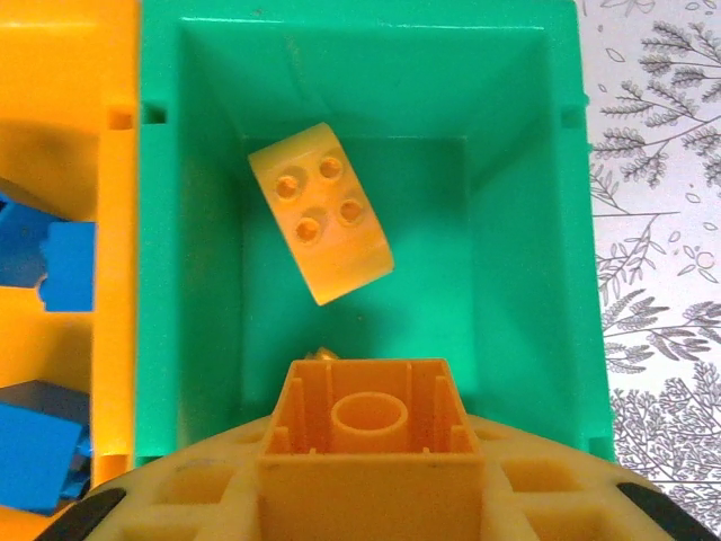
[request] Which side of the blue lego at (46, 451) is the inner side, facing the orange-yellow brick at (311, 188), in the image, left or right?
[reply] Right.
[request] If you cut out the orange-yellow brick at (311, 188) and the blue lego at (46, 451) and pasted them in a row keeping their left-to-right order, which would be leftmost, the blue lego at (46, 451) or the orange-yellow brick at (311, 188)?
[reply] The blue lego.
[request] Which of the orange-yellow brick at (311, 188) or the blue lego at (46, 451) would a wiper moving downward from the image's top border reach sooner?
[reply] The orange-yellow brick.
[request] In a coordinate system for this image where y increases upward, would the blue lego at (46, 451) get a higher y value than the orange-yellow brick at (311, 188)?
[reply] No.
